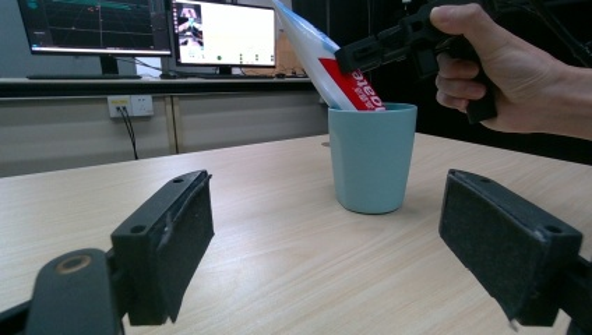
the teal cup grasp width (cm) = 7.4
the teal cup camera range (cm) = 26.7
